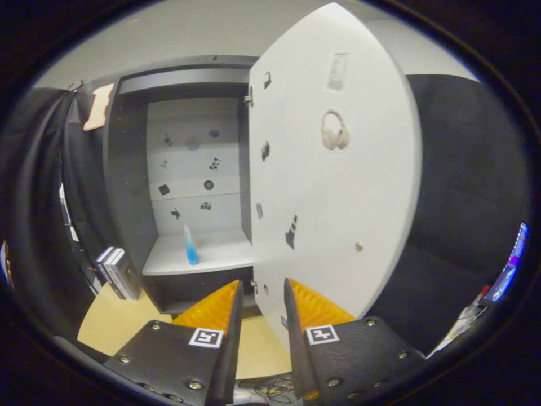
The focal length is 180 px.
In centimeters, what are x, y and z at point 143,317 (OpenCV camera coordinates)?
(-51.1, 53.1, 47.0)

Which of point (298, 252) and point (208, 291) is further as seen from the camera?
point (208, 291)

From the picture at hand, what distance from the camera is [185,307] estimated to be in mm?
484

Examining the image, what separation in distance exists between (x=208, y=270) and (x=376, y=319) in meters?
0.471

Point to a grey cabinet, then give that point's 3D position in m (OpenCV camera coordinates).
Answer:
[124, 186], at (-0.383, -0.056, 0.376)

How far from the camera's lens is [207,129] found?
0.588 m

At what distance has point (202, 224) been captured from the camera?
2.247 feet

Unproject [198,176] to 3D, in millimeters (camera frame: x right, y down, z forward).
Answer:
(-261, -113, 629)

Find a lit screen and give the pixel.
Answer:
[510,264]

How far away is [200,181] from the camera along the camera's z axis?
0.637 metres

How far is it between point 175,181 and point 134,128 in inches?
10.72

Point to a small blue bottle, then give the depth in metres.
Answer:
(190, 246), 0.469 metres

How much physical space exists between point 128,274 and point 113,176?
551 millimetres

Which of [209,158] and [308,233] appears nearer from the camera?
[308,233]

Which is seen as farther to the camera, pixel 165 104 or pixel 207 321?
pixel 165 104

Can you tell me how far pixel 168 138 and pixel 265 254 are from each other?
1.802 feet

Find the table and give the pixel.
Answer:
(110, 325)

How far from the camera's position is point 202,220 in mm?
679

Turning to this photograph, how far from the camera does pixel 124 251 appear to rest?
0.342 meters

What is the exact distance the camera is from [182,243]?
58.1 cm

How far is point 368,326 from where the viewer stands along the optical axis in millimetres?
62

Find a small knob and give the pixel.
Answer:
[358, 246]
